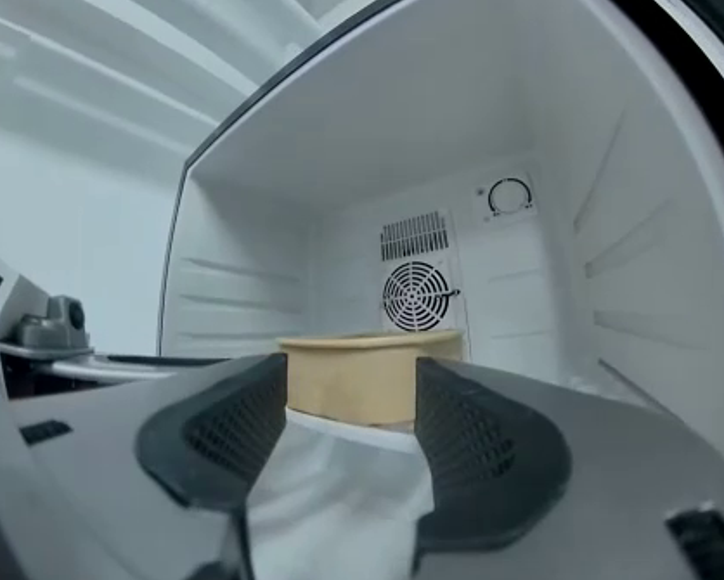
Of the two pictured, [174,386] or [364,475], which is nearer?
[174,386]

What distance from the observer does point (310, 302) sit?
39.6cm

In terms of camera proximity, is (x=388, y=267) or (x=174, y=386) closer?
(x=174, y=386)

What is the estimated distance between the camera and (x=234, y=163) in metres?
0.244

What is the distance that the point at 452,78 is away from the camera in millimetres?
150

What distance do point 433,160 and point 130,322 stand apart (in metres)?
0.822

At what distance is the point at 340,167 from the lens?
0.263 meters

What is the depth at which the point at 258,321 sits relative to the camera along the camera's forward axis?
328mm

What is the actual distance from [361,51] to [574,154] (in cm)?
16.3

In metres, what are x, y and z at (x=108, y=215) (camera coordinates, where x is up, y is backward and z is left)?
(0.173, -0.531, 0.708)

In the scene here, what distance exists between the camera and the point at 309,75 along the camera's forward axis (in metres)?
0.146

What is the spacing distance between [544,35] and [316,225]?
14.38 inches

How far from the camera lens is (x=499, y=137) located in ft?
0.699

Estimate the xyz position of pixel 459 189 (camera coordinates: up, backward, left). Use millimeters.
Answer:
(114, -280, -116)

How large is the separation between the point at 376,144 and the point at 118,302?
774 mm

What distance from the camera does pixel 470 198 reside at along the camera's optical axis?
0.274 meters

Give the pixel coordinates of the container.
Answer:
[352, 376]

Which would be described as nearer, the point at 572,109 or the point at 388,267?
the point at 572,109
